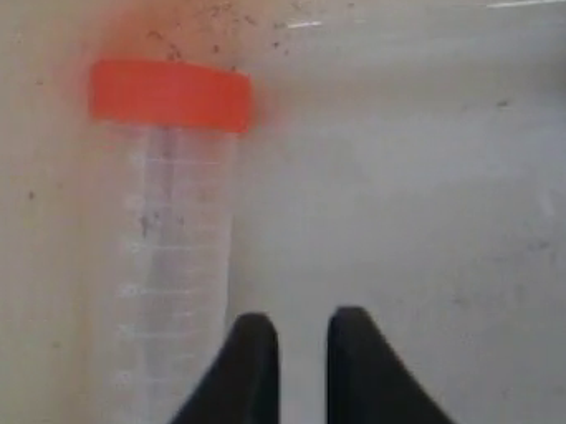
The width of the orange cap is 1.3 cm.
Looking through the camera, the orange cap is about 16.6 cm away.
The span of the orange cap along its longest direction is 3.4 cm.
